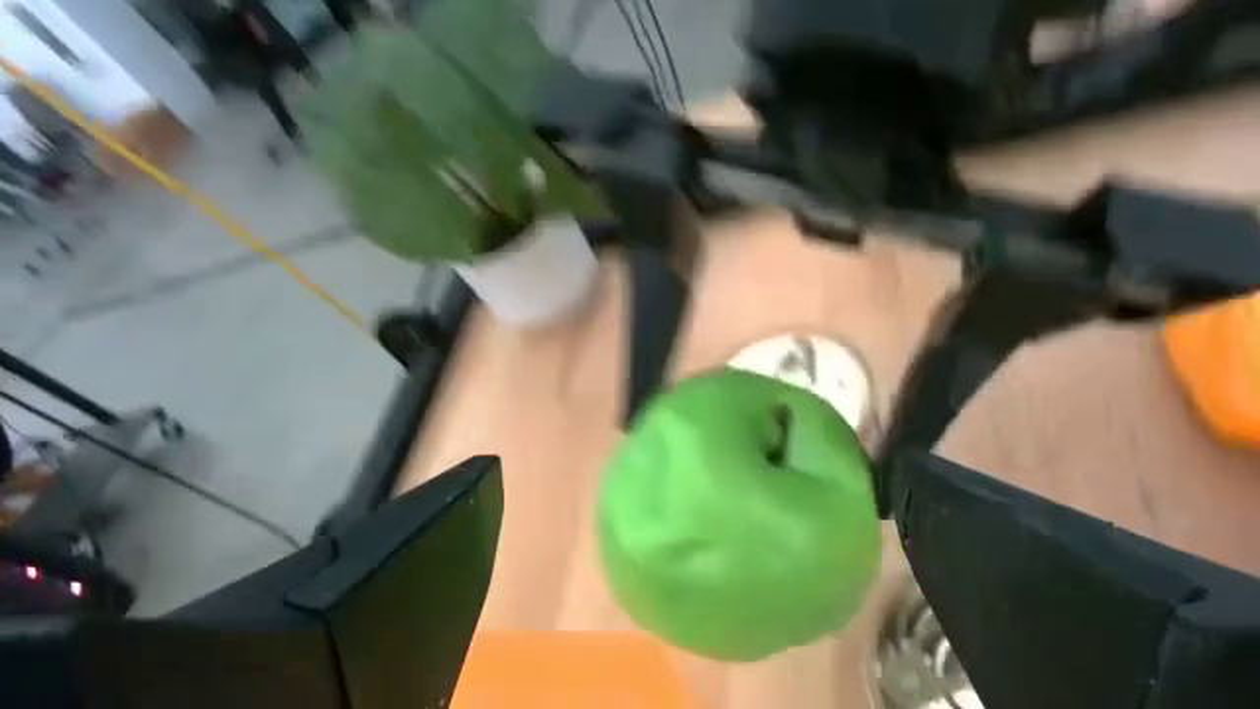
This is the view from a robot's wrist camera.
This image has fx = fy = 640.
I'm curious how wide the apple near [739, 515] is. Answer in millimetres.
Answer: It's about 69 millimetres across.
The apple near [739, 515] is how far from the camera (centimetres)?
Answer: 14.1 centimetres.
